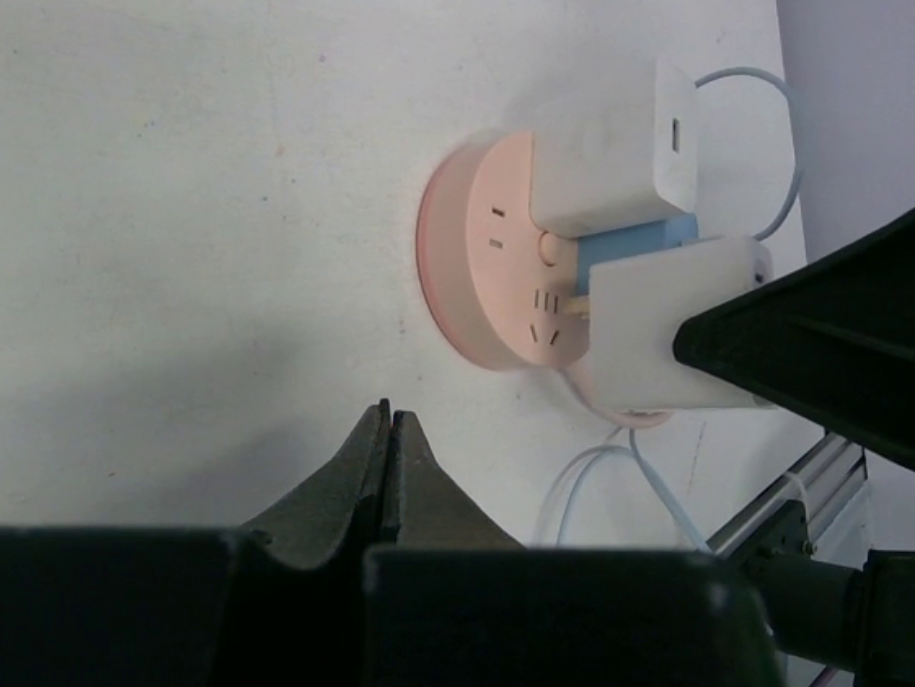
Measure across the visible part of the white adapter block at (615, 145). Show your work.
True size ≈ 6.1 cm
Edges: (535, 145), (697, 145)
Apparent size = 697 - 535 = 162 px
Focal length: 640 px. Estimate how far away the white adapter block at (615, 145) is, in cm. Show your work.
Depth = focal length · true size / apparent size = 640 · 6.1 / 162 = 24.1 cm
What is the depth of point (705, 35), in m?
0.44
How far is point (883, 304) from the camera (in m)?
0.16
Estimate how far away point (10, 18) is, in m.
0.17
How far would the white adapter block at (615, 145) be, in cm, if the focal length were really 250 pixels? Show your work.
Depth = focal length · true size / apparent size = 250 · 6.1 / 162 = 9.4 cm
